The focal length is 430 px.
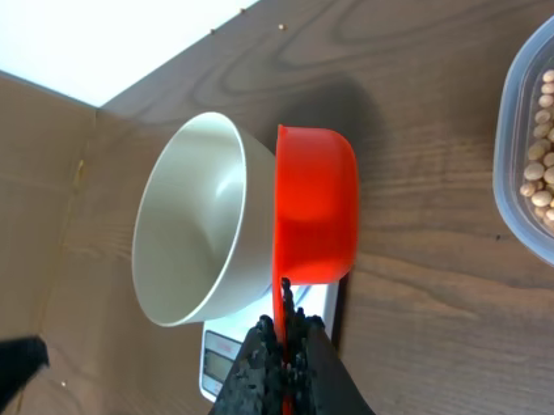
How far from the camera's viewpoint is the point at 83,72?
849mm

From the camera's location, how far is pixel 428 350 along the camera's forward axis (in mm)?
261

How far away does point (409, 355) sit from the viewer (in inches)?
10.63

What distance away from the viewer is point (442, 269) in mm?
267

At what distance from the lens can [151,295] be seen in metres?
0.356

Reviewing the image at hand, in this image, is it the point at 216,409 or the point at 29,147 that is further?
the point at 29,147

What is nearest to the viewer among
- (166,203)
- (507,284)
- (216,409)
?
(216,409)

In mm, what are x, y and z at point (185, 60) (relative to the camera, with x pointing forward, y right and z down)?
(682, -148, -237)

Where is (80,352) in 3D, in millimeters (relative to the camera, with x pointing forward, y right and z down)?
(718, -334, 248)

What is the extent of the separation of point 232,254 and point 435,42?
0.215 metres

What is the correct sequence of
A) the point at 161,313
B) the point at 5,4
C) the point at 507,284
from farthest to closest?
the point at 5,4 → the point at 161,313 → the point at 507,284

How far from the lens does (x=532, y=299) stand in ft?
0.738

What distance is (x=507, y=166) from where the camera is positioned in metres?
0.180

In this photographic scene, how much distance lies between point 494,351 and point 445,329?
30mm

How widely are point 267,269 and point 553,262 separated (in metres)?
0.179

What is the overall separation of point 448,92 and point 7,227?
3.111 ft

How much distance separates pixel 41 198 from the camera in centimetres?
95.8

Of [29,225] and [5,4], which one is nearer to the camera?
[5,4]

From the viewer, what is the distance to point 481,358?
9.34 inches

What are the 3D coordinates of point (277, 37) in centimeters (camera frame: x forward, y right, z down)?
(48.4, 0.0, -19.5)

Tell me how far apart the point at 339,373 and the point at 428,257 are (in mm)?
223

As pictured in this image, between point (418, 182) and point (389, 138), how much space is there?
4.7 centimetres

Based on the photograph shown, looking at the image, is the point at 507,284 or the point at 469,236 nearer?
the point at 507,284
